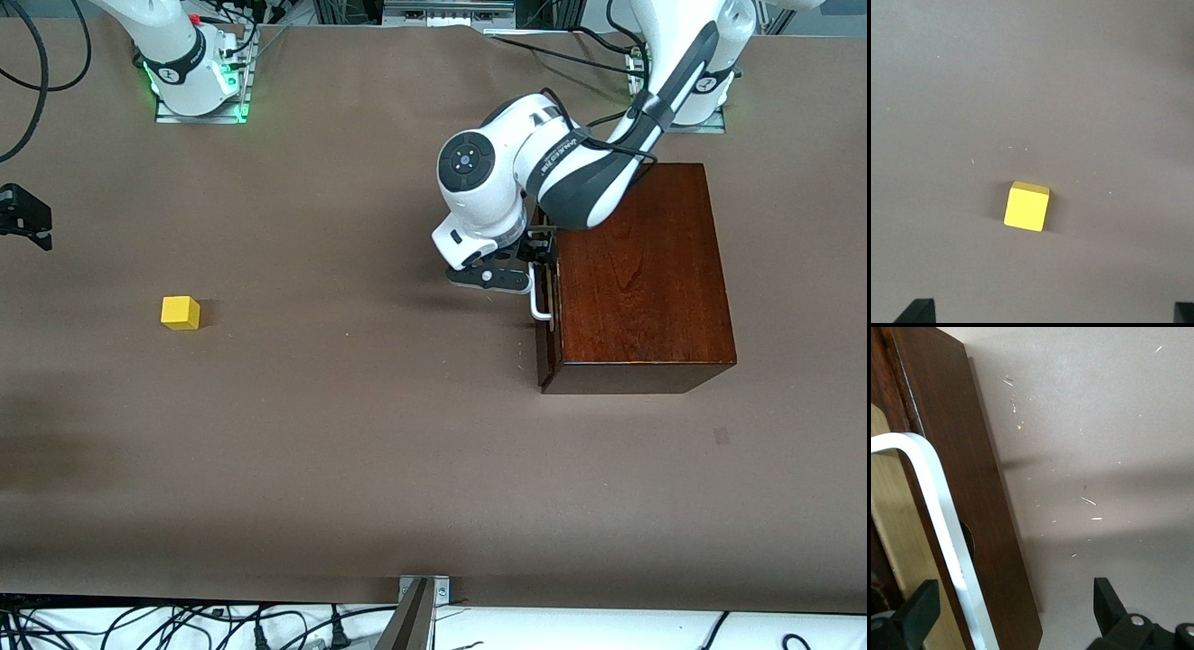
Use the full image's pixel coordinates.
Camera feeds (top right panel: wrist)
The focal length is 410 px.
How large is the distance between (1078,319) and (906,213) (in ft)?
0.942

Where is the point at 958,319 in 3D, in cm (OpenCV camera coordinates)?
(-10.5, 22.8, 60.0)

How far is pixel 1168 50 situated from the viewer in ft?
1.721

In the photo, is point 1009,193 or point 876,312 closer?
point 1009,193

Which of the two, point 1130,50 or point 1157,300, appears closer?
point 1130,50

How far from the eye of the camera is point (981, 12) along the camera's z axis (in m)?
0.535

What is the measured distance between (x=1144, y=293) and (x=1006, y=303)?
0.200 metres

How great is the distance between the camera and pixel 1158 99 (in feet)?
1.754

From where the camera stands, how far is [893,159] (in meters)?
0.572

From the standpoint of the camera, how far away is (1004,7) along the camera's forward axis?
532mm

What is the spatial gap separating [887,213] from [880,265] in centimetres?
7.7

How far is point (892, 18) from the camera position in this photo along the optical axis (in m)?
0.545

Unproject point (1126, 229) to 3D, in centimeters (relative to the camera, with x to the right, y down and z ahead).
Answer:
(13.3, 9.6, 56.4)

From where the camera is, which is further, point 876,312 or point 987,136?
point 876,312

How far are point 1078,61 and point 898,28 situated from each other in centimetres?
23.4

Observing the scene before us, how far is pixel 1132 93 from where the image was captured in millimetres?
536

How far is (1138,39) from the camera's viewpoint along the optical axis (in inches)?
20.68
